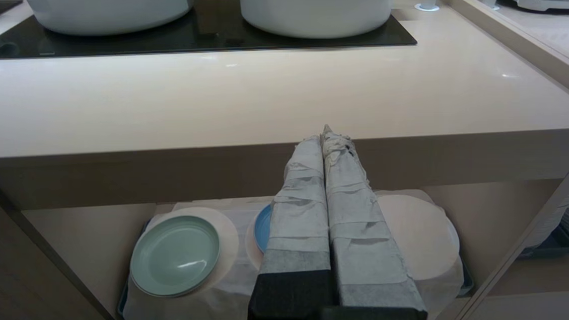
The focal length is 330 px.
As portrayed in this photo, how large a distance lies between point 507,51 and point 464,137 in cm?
29.5

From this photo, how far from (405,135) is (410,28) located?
0.376m

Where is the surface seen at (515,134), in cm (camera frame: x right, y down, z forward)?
(28.3, -3.1, 38.3)

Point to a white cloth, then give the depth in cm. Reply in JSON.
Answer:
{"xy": [233, 280], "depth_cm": 69.3}

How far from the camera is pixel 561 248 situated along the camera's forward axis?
0.777 meters

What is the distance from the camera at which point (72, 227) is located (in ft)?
1.812

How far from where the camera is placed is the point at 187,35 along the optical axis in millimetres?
623

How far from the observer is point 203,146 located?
37.0 centimetres

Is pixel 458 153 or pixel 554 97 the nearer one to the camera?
pixel 458 153

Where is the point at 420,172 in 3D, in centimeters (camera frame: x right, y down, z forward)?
(17.7, 1.6, 41.4)

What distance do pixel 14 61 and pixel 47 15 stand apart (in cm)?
11.1

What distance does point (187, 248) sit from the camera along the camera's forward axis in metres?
0.737

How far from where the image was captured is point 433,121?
0.398 metres

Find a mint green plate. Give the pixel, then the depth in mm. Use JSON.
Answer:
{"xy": [174, 254], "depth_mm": 730}

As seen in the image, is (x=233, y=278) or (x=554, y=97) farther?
(x=233, y=278)

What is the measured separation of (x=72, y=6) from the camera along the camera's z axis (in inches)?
22.75

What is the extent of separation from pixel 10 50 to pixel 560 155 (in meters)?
0.894

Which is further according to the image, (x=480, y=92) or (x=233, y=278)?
(x=233, y=278)

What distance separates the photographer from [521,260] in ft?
2.582
